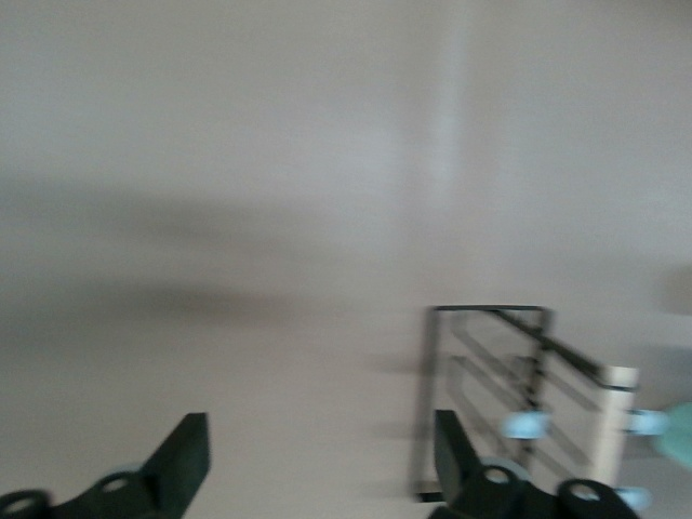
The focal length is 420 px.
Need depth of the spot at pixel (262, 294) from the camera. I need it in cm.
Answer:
40.1 centimetres
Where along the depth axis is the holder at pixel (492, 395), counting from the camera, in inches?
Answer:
18.4 inches
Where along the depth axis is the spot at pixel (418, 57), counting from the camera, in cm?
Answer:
37.9 centimetres
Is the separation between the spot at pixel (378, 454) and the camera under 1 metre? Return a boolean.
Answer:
true
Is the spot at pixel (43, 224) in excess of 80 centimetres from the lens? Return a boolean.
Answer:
false
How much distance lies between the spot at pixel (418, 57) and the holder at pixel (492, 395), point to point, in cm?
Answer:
36.0 centimetres
